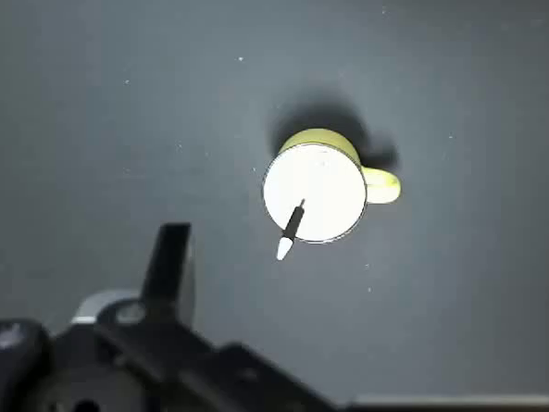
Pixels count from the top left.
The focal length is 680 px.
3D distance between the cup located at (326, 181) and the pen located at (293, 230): 5.4cm
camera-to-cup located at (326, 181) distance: 61.7cm
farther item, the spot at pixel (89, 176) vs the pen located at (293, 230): the spot at pixel (89, 176)
